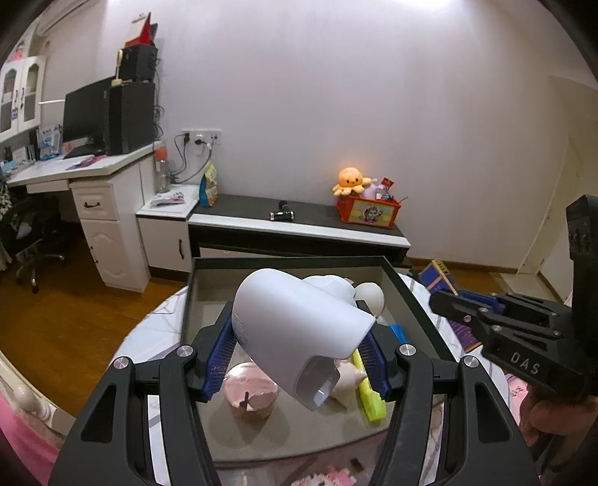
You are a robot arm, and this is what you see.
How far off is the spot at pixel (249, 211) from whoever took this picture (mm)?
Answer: Roughly 1185 millimetres from the viewpoint.
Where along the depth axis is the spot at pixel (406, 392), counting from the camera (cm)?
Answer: 5.3 centimetres or so.
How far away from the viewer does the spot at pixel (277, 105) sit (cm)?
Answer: It's 107.9 centimetres away.
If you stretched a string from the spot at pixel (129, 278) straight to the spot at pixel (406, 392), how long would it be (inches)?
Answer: Looks like 53.4 inches.
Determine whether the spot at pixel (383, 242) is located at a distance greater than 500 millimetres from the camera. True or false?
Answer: true
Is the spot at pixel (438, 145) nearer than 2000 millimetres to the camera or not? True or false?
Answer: true
